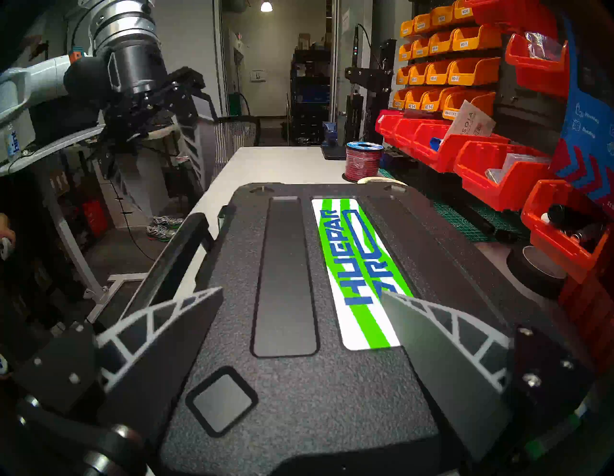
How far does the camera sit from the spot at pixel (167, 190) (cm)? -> 250.9 centimeters
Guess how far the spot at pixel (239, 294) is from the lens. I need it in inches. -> 4.6 inches
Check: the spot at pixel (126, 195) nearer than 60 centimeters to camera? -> yes
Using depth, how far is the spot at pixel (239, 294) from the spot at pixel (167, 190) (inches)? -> 113.0 inches
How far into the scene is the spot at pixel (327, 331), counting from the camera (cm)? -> 9.9 centimeters
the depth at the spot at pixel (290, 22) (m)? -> 3.837 meters
